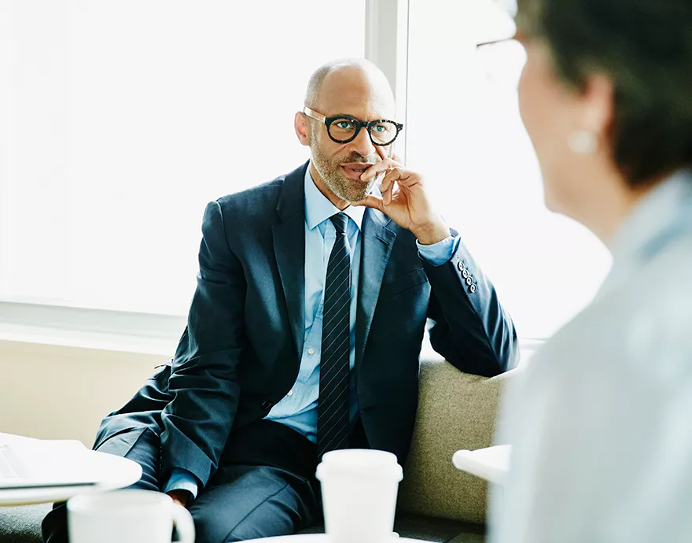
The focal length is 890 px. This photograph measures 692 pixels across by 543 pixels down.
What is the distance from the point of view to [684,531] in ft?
1.48

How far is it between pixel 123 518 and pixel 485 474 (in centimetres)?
53

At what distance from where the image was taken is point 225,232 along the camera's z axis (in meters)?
2.36

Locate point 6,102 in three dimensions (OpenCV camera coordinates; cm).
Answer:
(-147, -73, 386)

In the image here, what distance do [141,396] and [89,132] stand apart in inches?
62.0

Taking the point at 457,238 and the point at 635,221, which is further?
the point at 457,238

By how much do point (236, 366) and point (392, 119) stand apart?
77cm

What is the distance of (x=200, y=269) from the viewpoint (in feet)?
7.82

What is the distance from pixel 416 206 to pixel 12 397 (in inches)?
84.2

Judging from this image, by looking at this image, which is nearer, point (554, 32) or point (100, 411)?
point (554, 32)

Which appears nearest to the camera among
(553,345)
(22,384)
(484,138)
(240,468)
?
(553,345)

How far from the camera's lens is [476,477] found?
7.18ft

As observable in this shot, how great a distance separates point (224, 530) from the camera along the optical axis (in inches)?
76.5

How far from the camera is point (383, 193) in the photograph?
232 centimetres

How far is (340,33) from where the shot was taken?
3.12 metres

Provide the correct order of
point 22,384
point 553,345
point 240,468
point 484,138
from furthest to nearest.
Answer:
1. point 22,384
2. point 484,138
3. point 240,468
4. point 553,345

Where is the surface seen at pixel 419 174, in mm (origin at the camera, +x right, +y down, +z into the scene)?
(191, -252, 2312)

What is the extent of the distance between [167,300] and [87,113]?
2.78 ft

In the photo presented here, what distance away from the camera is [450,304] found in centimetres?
224

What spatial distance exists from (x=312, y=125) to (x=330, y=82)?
0.43 feet

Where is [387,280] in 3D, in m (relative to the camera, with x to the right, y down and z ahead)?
(0.11, 0.02, 2.31)

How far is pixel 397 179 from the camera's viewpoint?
2.31m

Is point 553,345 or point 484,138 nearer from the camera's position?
point 553,345
